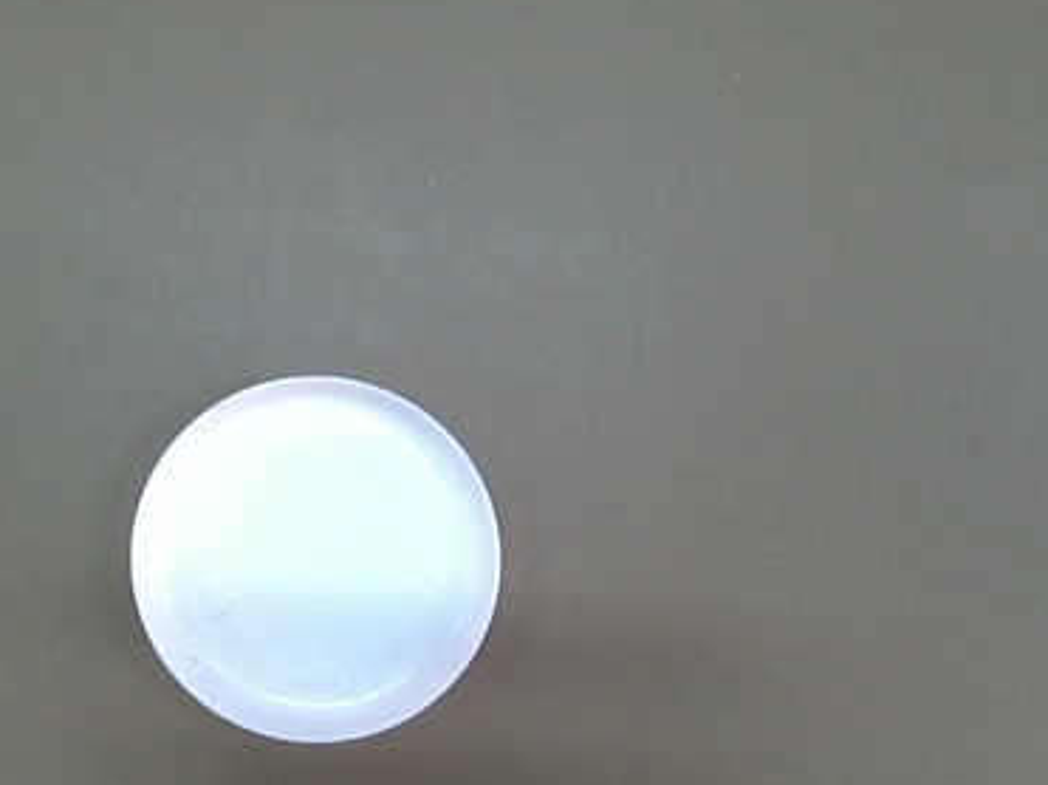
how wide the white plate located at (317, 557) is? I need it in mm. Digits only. 187
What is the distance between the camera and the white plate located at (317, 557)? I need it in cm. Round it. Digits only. 56
